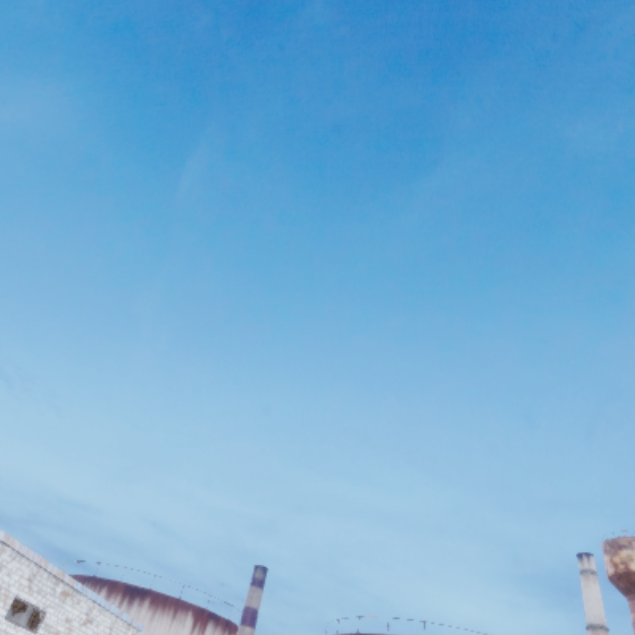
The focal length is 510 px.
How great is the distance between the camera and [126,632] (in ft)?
110

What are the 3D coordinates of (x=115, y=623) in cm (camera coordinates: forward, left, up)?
(3228, 1330, -1983)

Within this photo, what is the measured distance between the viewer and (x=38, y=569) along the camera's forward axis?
2586 cm

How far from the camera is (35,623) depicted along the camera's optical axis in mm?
26581

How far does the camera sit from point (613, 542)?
261 feet

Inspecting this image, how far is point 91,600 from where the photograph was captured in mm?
29961

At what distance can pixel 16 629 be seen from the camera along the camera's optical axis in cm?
2452

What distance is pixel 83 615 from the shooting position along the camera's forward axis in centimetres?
2930

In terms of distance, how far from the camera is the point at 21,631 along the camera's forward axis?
977 inches

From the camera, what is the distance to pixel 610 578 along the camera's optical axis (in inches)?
3089
